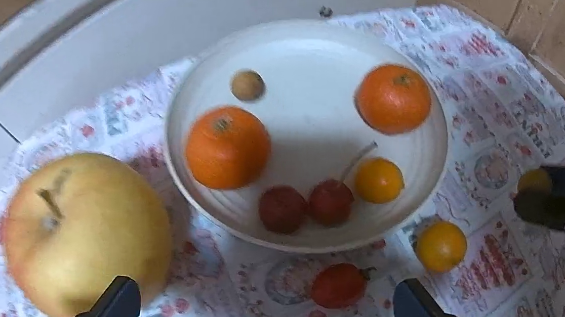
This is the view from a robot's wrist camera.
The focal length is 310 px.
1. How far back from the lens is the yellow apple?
The depth of the yellow apple is 4.4 in.
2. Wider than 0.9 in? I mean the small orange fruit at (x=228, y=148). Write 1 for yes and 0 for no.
1
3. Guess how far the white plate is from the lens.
The white plate sits 9.4 in from the camera.
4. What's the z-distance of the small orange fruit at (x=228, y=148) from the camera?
Measured from the camera, the small orange fruit at (x=228, y=148) is 6.6 in away.
